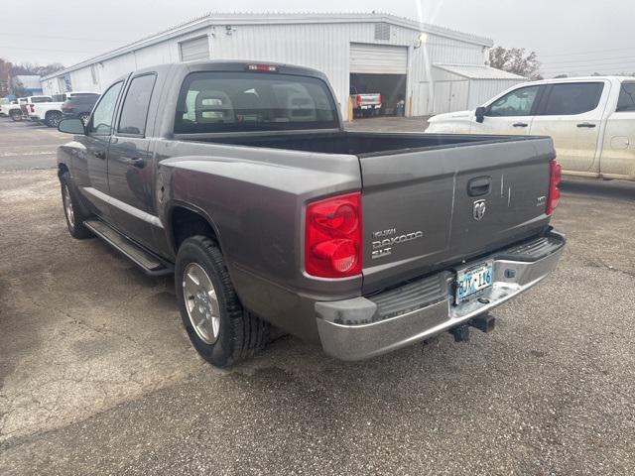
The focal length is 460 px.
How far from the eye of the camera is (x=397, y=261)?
7.04 feet

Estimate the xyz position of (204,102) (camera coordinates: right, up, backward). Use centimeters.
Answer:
(-83, 99, -334)

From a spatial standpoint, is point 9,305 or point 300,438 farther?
point 9,305

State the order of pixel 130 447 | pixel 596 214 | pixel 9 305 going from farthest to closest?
pixel 596 214 > pixel 9 305 > pixel 130 447

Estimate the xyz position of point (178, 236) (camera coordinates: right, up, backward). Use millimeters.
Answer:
(-972, 10, -3178)

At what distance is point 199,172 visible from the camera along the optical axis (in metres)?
2.60

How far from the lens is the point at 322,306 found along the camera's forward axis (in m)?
1.99

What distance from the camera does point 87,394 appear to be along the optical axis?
2.68 meters

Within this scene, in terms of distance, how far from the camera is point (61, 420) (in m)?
2.46

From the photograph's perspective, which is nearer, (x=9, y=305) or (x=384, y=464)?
(x=384, y=464)

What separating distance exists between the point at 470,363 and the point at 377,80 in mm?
29196

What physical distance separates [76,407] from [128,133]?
211 centimetres

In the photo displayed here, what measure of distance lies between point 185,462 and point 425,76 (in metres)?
29.7

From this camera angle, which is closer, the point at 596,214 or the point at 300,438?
the point at 300,438

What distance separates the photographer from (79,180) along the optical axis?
16.2 feet

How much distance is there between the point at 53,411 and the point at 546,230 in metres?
3.22

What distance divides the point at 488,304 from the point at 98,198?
3.67m

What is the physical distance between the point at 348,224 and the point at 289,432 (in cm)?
117

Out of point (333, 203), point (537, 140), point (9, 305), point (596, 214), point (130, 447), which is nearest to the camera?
point (333, 203)

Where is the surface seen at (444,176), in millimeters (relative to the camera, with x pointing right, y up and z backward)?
(615, 299, -2199)

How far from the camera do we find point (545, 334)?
3260mm

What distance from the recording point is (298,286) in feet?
6.70

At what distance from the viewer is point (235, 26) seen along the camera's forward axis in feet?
69.9
